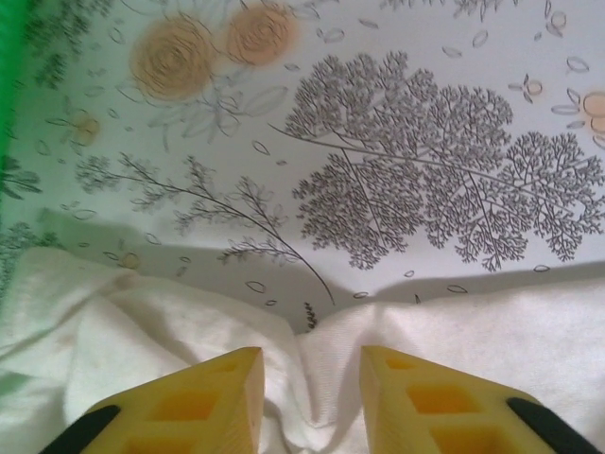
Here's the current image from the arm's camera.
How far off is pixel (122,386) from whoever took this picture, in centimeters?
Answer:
Around 13.6 centimeters
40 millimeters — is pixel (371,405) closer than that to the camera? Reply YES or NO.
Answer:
NO
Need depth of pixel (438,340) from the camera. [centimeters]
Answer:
Around 14.6 centimeters
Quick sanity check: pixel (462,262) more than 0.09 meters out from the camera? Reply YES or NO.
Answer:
YES
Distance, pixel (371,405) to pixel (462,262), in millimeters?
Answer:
Around 84 millimeters
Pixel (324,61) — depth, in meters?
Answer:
Around 0.158 meters
